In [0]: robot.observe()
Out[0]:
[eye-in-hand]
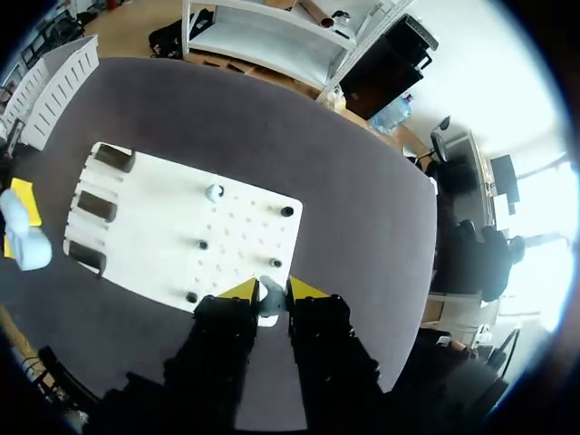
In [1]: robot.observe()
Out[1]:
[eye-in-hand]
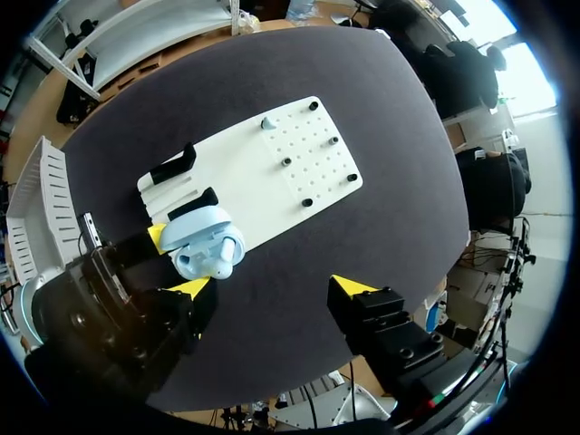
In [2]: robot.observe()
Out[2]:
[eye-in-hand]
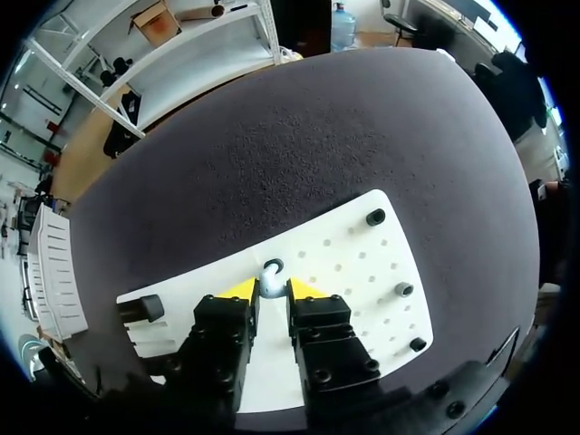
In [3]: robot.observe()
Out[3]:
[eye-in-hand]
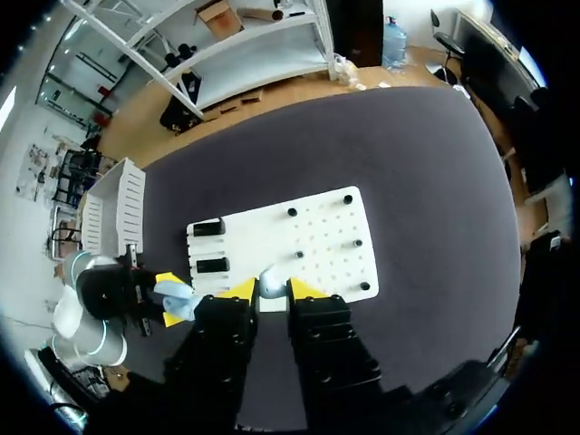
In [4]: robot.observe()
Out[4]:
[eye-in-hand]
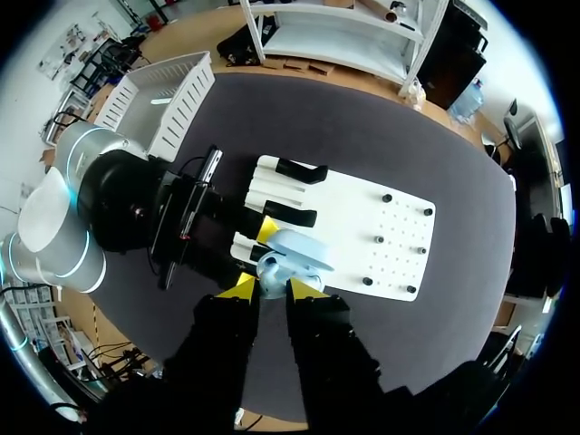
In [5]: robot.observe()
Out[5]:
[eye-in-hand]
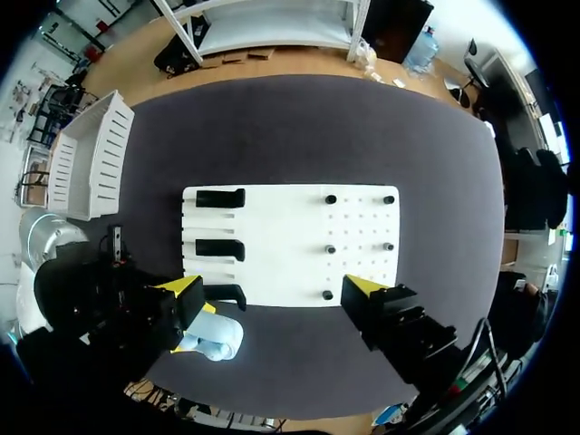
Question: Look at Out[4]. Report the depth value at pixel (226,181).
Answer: 0.292 m

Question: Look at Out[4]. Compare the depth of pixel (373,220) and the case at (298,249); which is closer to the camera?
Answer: The case at (298,249)

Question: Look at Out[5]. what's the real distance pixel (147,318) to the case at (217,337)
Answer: 0.052 m

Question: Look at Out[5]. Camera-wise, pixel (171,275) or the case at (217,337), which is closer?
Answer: The case at (217,337)

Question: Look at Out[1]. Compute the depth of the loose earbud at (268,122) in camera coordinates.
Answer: 0.211 m

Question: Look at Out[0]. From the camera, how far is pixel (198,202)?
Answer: 0.196 m

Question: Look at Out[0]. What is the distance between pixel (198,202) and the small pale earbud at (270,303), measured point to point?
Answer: 0.144 m

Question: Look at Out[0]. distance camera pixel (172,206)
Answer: 0.186 m

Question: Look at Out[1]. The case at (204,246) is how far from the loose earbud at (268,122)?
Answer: 0.164 m

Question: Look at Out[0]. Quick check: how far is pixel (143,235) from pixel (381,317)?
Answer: 0.368 m

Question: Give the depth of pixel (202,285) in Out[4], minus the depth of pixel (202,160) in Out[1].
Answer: 0.041 m

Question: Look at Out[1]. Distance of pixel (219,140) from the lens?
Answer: 0.234 m

